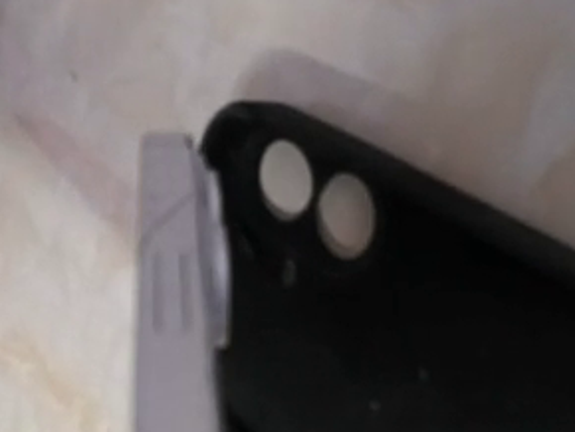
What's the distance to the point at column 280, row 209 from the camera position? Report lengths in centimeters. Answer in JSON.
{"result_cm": 20.8}

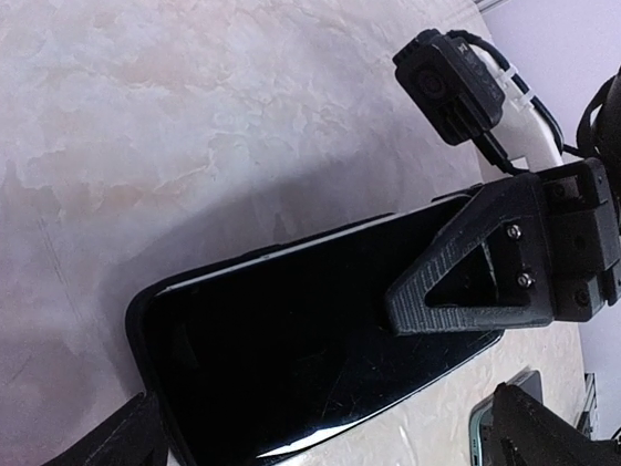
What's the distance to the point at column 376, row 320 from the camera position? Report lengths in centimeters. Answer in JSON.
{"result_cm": 13.7}

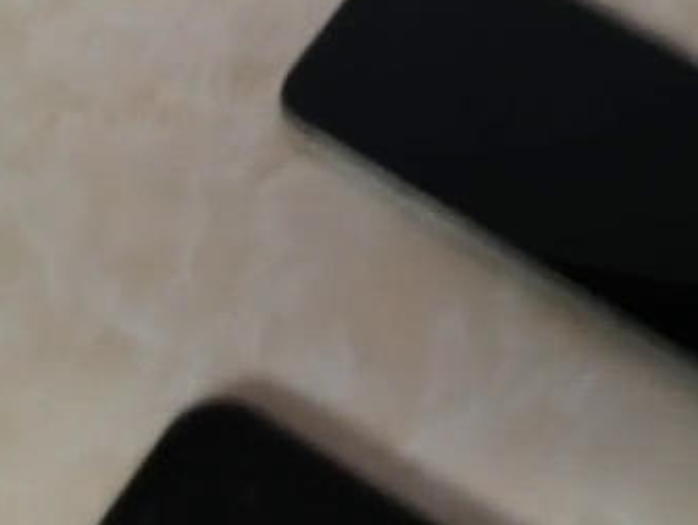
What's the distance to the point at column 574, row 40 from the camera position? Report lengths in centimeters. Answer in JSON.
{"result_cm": 25.8}

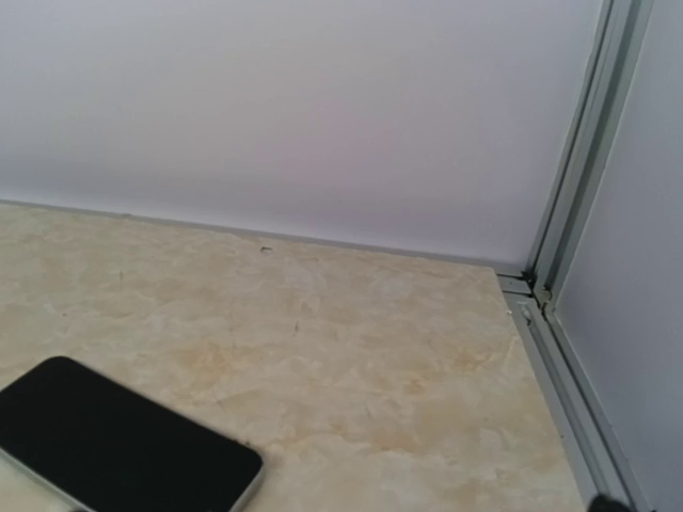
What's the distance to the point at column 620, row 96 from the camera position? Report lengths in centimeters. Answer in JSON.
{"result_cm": 40.6}

